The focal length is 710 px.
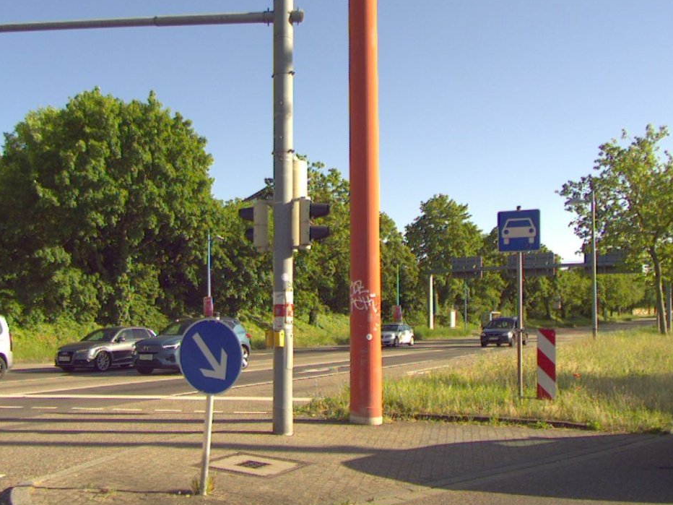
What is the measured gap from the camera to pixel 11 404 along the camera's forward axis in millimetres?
11362

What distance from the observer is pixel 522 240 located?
36.8ft

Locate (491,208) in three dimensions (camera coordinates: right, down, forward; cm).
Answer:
(223, -61, 1114)

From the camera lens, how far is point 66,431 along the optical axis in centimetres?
855

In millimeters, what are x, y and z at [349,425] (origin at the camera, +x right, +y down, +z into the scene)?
(162, 2178, 9330)

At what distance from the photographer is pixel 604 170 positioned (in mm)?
42682

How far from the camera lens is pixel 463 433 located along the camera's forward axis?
8955 mm

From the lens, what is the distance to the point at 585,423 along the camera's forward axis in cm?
1002

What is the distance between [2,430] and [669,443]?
7402 millimetres

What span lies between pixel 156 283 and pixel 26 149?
10277mm

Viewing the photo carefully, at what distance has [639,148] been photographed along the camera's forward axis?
137 feet

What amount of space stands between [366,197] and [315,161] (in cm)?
4777

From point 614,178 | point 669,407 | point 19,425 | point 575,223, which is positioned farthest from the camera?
point 575,223

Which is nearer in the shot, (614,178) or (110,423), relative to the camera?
(110,423)

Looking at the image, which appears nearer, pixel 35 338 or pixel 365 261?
pixel 365 261

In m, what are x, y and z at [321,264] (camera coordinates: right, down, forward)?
(-1.30, 0.94, 57.61)

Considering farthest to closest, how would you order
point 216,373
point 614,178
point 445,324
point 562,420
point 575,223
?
1. point 445,324
2. point 575,223
3. point 614,178
4. point 562,420
5. point 216,373

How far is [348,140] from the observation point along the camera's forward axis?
33.3 ft

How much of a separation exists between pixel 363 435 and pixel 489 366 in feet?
23.0

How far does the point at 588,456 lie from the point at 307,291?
43.8 metres

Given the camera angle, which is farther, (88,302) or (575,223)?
(575,223)

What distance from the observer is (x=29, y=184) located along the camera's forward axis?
106ft

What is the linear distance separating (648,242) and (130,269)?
28383 mm
